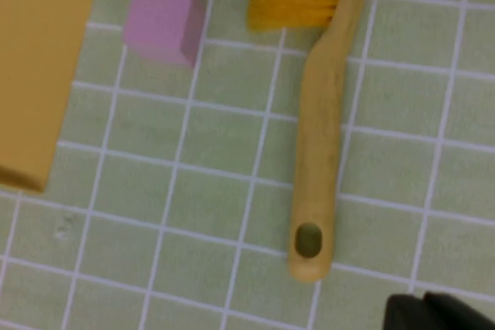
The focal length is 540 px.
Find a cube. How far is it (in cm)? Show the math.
Pixel: (167, 14)
Edges: (128, 15), (201, 30)
Size in pixels = √((201 − 128)² + (30 − 15)²) = 75 px
Actual size ≈ 4.3 cm
Distance from the camera = focal length × actual size / size in pixels = 540 × 4.3 / 75 = 31.0 cm
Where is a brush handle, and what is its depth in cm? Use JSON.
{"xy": [312, 221], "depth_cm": 28.3}
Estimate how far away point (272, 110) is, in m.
0.31
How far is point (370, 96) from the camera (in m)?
0.30
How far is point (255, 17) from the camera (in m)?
0.32
